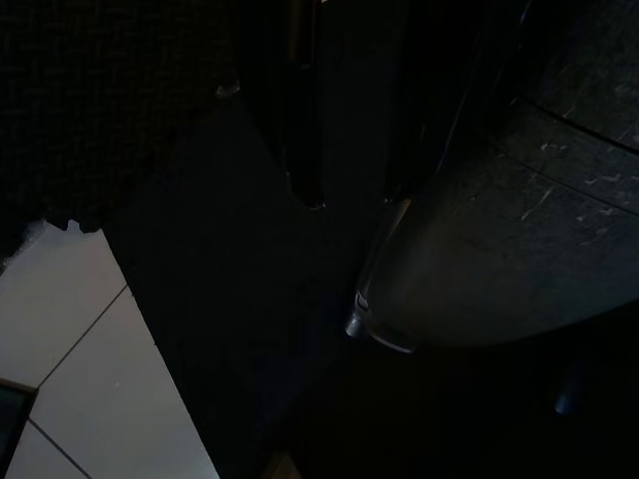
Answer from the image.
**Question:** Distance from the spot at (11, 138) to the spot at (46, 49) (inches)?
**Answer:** about 4.5 inches

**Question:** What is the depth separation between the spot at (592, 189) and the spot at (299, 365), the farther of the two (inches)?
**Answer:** about 18.8 inches

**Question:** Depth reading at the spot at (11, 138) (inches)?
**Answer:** about 19.1 inches

